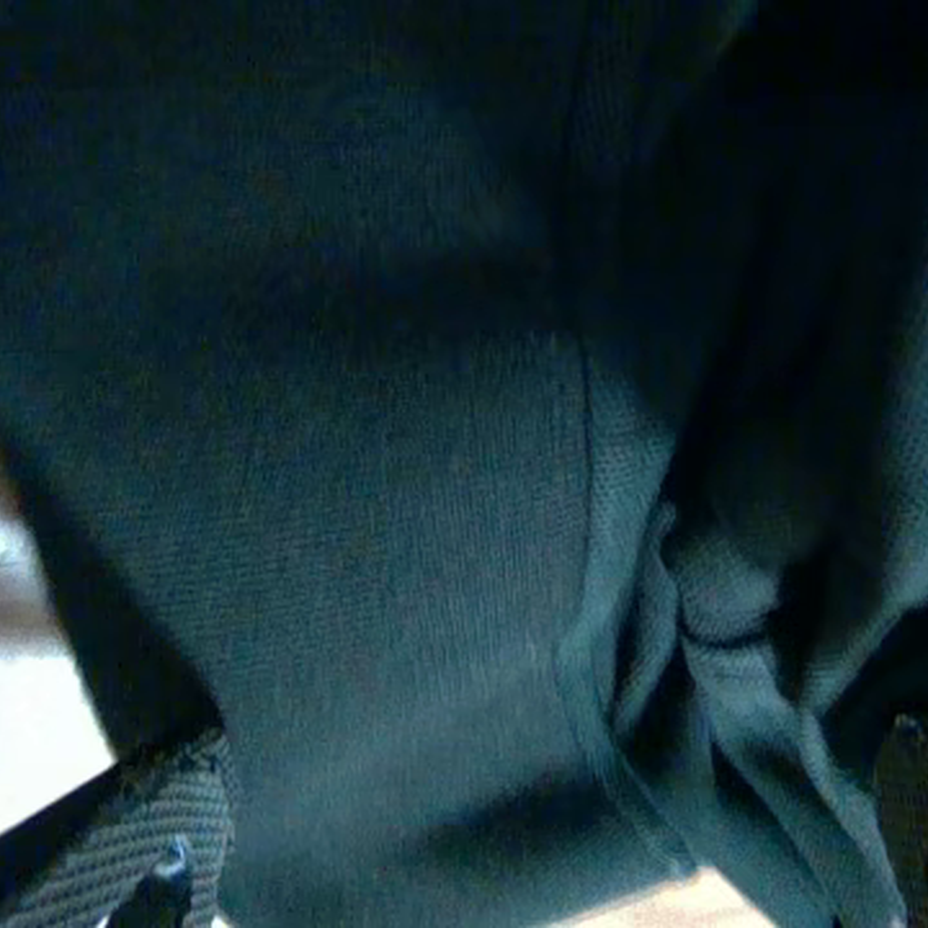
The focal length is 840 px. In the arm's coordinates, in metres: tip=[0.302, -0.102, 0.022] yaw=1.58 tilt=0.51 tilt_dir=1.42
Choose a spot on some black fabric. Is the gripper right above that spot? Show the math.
Black fabric: at (560, 336)
Spot straight below the gripper: (482, 656)
Error right in the picture ≈ 0.012 m
Error up in the picture ≈ 0.041 m
Picture right, in the arm's axes = (cos(yaw), sin(yaw)) = (cos(1.58), sin(1.58)) = (-0.009, 1.000)
Picture up, in the arm's axes = (-sin(yaw), cos(yaw)) = (-1.000, -0.009)
Move = error right × picture right + error up × picture up = 0.012 × (-0.009, 1.000) + 0.041 × (-1.000, -0.009) = (-0.041, 0.012) m
New position = tip + move = (0.302, -0.102) + (-0.041, 0.012) = (0.261, -0.090) m
Distance to move = √((-0.041)² + 0.012²) = 0.043 m
Lined up (within 0.02 m)? 0.043 ≥ 0.02, so no
